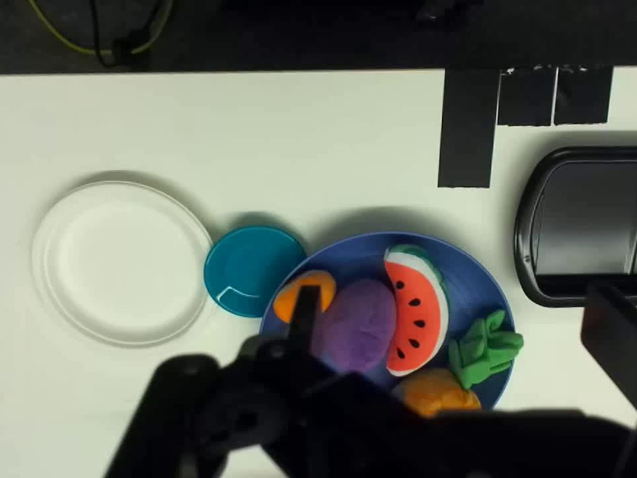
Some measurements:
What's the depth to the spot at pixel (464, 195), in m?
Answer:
0.459 meters
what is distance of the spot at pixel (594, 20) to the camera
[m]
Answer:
1.004 meters
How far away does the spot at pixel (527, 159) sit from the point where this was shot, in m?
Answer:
0.446 meters
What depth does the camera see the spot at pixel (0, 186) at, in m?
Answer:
0.477 meters
